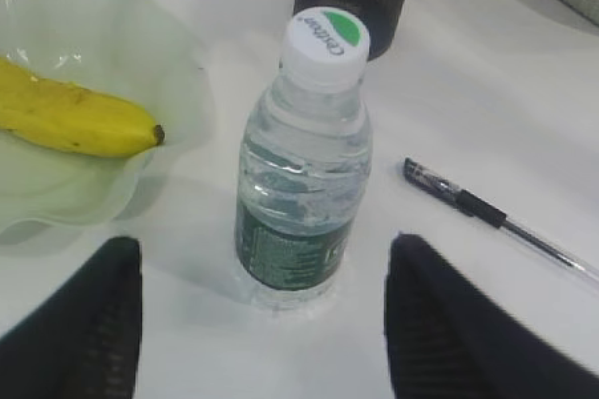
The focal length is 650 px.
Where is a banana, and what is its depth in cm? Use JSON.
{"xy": [67, 117], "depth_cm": 38.1}
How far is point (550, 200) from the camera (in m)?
0.41
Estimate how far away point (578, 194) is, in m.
0.42
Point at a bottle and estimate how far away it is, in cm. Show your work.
Position in the image: (306, 150)
Endpoints: (239, 153), (369, 161)
Span in the image = sqrt((369 - 239)**2 + (161 - 153)**2) = 130 px
Physical span ~ 5.6 cm
Distance = focal length * physical span / span in the image = 650 * 5.6 / 130 = 28.0 cm
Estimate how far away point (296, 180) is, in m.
0.27
